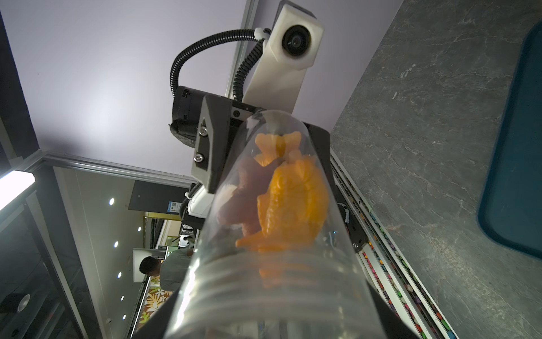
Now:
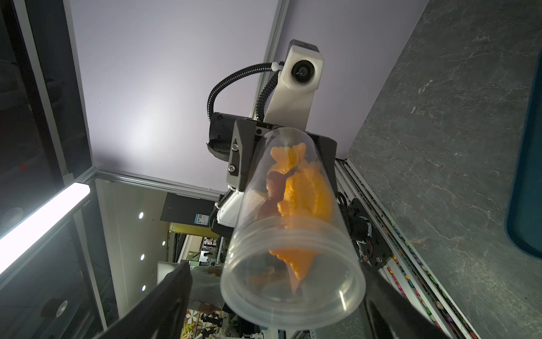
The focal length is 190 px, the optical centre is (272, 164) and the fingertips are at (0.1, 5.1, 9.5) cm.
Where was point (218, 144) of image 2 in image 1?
[184, 126]
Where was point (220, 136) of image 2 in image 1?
[186, 116]
